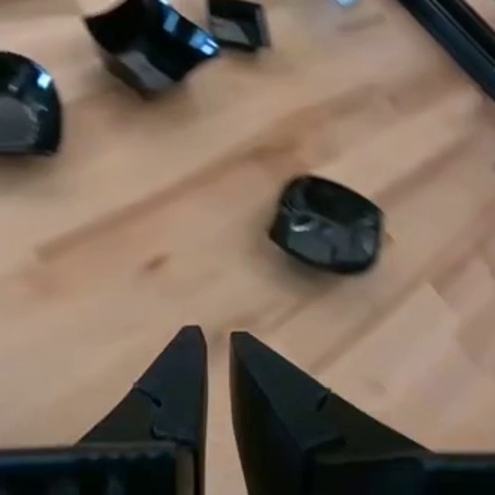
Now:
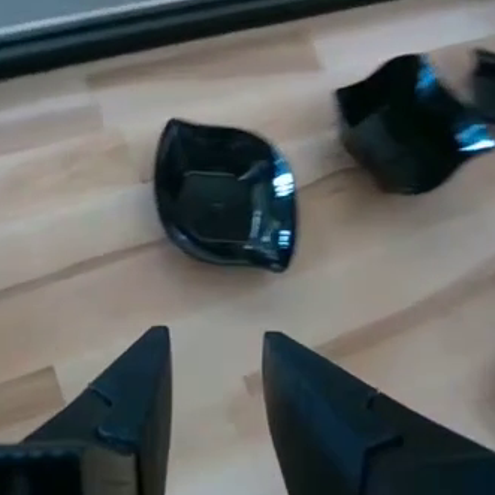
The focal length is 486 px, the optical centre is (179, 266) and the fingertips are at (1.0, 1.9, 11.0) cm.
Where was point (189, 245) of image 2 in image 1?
out of view
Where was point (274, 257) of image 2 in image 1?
[44, 143]
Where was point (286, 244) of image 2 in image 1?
[52, 128]
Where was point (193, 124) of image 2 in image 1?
out of view
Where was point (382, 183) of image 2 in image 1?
[141, 91]
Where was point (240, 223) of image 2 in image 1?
[14, 126]
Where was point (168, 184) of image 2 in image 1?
out of view
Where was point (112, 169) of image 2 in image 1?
out of view
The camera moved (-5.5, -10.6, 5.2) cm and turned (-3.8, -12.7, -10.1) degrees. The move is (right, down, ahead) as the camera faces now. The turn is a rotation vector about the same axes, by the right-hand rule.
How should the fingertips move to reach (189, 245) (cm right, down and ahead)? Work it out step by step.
In image 1: out of view, so can't triangulate
Depth by eye ≈ 27.7 cm
Right of the camera = (x - centre x) × depth / focal length = (189 - 179) × 27.7 / 486 = 0.6 cm
Down from the camera = (y - centre y) × depth / focal length = (245 - 266) × 27.7 / 486 = -1.2 cm
Offset = (right, down, depth) - fingertips = (0.6, -1.2, 27.7) - (1.0, 1.9, 11.0) = (-0.4, -3.1, 16.7) cm
Between the fingers? no
